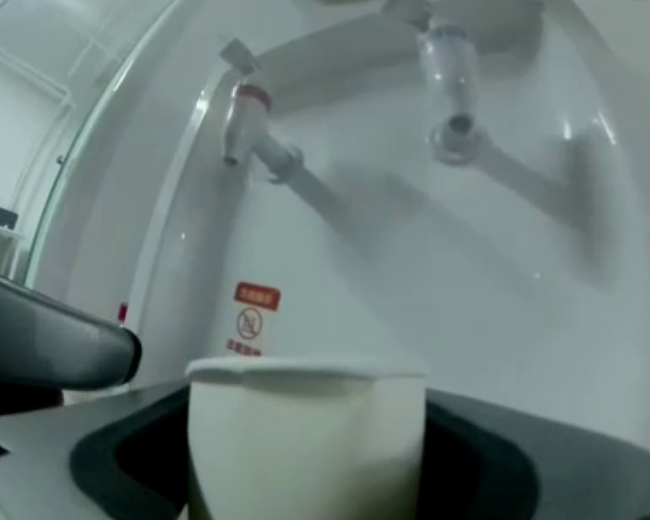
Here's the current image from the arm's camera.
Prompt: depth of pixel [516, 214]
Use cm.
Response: roughly 10.3 cm

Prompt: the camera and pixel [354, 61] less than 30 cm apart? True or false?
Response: true

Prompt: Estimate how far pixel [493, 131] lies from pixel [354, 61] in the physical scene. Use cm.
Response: roughly 11.3 cm

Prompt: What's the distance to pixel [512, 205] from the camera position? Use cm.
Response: roughly 10.4 cm

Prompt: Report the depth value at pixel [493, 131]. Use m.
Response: roughly 0.115 m

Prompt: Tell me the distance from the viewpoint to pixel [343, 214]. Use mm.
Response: roughly 136 mm

